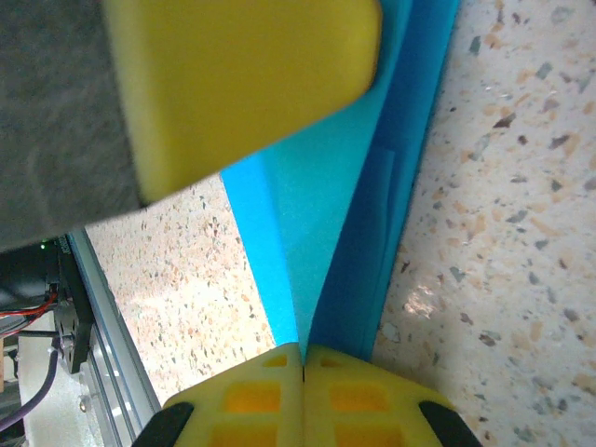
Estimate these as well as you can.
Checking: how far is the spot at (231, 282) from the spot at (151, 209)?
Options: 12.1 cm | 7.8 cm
7.8 cm
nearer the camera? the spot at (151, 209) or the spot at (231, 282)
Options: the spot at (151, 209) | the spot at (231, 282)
the spot at (231, 282)
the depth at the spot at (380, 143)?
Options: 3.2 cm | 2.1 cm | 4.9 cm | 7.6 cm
7.6 cm
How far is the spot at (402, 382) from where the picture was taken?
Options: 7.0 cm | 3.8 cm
7.0 cm
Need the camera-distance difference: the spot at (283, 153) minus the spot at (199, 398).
2.3 cm
